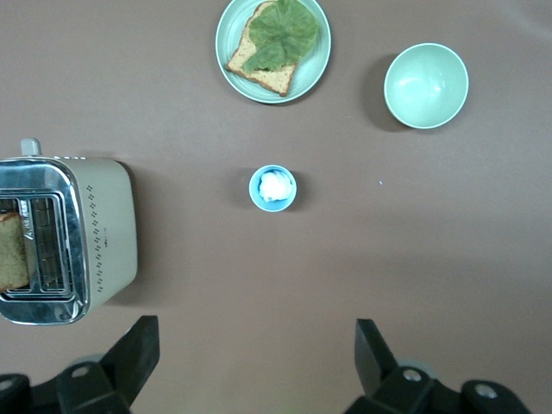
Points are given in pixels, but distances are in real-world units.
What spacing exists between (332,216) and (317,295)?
156mm

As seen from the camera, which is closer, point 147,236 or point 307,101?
point 307,101

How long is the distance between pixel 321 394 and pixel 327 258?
28.7 cm

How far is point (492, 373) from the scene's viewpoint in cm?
65.2

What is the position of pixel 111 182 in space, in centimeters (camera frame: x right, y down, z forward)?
(-28.1, -4.8, 55.9)

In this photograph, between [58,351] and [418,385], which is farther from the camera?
[58,351]

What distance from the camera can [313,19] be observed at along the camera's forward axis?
556 millimetres

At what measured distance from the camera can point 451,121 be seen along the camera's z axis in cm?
59.2

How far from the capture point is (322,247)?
636 millimetres

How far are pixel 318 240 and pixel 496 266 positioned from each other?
1.105 feet

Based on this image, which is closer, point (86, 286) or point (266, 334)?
point (86, 286)

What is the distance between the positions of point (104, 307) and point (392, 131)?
659 mm

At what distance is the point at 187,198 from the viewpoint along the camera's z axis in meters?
0.638

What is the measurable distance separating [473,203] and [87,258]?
0.655 m

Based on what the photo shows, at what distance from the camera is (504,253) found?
0.619 meters

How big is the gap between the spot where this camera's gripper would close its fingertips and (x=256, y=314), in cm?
51.9

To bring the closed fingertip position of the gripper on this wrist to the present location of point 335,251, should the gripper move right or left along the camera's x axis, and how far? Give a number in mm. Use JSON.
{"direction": "right", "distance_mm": 117}

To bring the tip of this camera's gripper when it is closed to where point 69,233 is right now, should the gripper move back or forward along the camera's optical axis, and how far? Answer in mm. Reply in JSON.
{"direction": "forward", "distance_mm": 314}

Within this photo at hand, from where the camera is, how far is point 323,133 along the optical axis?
1.995 feet

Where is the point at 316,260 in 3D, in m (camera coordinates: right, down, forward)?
(0.071, 0.096, 0.640)

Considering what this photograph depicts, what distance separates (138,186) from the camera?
0.638m

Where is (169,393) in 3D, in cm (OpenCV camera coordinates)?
(-22.9, 38.4, 69.6)

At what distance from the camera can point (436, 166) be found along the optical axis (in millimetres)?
604

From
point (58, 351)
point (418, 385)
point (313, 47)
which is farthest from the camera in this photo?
point (58, 351)

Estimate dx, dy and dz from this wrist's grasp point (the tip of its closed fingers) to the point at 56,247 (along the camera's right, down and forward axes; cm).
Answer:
(-32.3, -0.8, 33.3)

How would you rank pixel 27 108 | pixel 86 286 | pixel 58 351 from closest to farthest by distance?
1. pixel 86 286
2. pixel 27 108
3. pixel 58 351

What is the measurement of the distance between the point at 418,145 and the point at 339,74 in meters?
0.191
